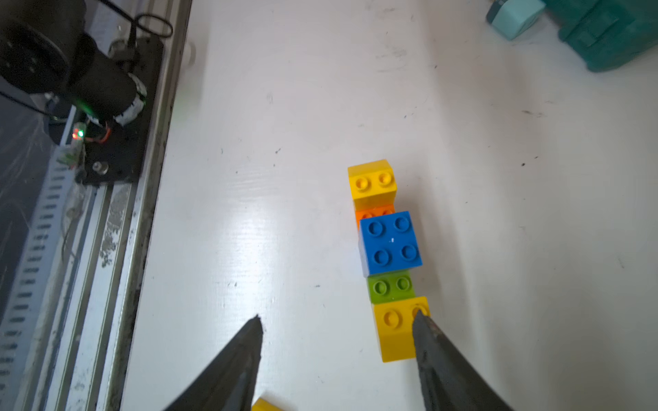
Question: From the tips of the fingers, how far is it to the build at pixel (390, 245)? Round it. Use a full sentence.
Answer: The distance from the fingertips to the build at pixel (390, 245) is 8 cm.

